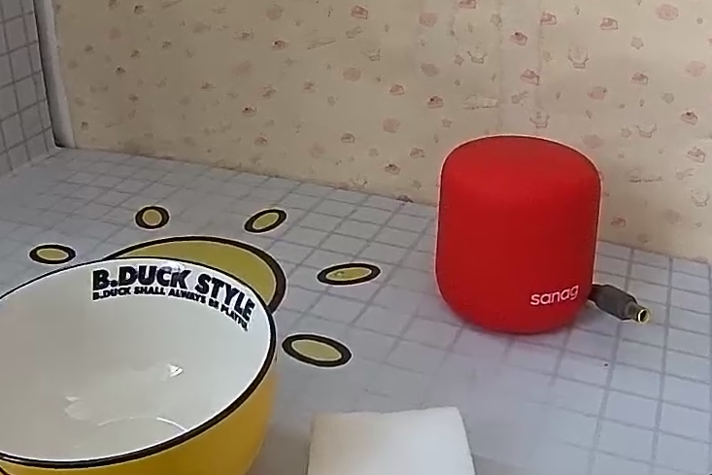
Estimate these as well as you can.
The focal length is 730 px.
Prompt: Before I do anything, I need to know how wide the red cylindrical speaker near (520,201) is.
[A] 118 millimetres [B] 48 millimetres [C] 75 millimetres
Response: C

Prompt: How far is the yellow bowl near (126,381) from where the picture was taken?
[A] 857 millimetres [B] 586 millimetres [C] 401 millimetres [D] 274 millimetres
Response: D

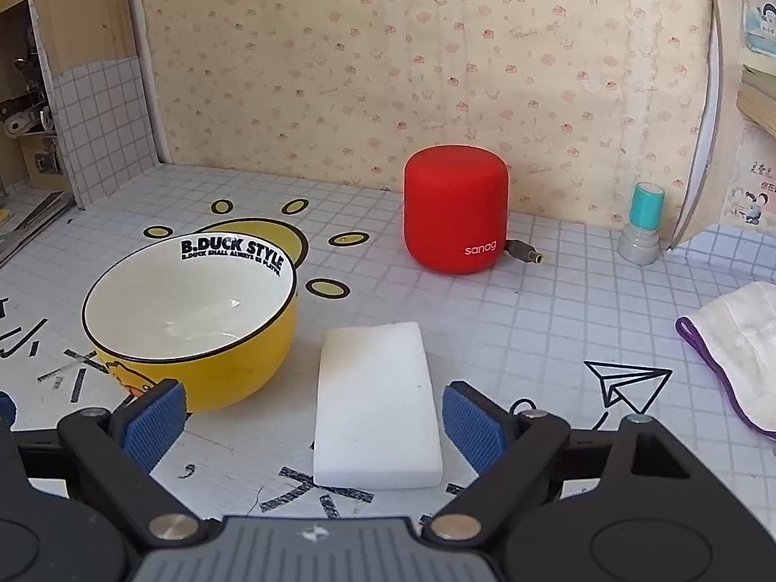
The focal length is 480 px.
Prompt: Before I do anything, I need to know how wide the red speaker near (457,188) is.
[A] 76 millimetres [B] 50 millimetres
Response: A

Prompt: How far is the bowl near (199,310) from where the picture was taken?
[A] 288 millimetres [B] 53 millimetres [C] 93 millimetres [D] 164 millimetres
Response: A

